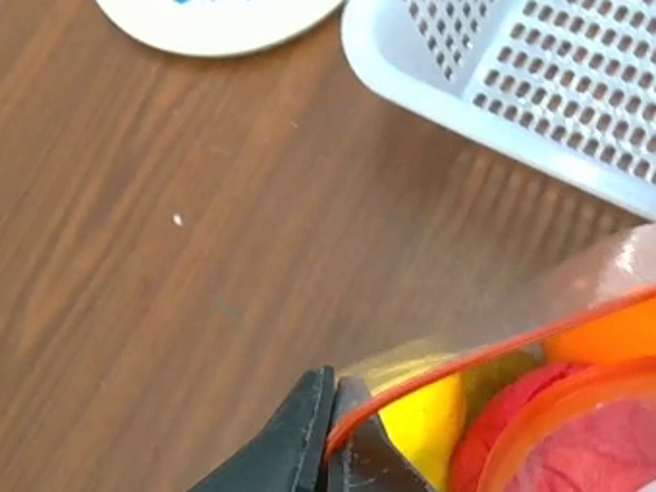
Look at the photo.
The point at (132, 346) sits 435 mm from the camera.
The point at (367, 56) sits 329 mm from the camera.
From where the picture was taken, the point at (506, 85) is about 422 mm away.
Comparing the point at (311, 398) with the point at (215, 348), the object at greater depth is the point at (215, 348).
